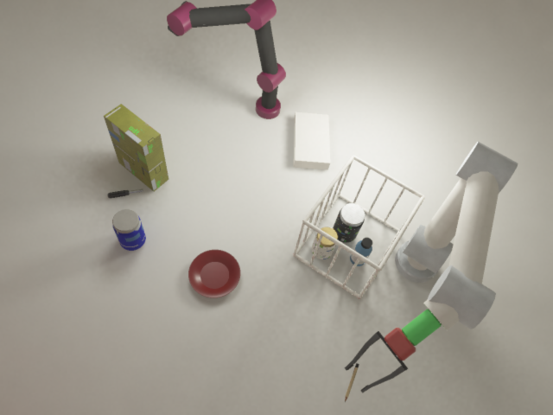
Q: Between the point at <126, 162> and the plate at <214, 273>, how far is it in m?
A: 0.44 m
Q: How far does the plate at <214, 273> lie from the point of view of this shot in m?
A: 1.33 m
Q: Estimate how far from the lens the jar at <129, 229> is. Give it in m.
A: 1.25 m
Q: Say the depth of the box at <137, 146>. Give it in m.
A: 1.28 m
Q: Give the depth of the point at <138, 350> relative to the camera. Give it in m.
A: 1.21 m
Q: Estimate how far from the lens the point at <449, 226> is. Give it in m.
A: 1.22 m
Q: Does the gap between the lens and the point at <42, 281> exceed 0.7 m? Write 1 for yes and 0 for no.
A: 1
